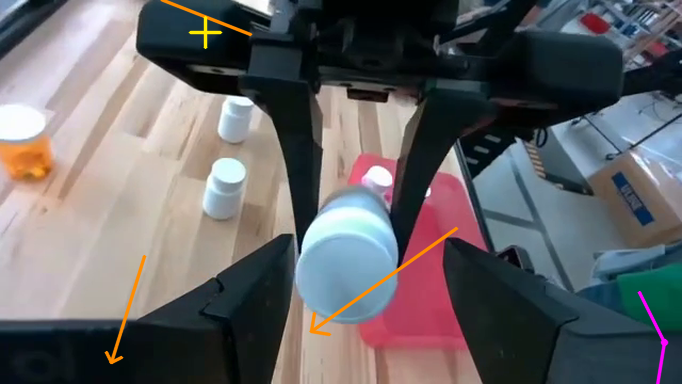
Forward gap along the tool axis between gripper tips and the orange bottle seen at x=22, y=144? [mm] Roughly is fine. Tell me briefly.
About 213 millimeters.
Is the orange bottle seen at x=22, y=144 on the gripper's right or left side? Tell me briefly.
Left, judging by the image.
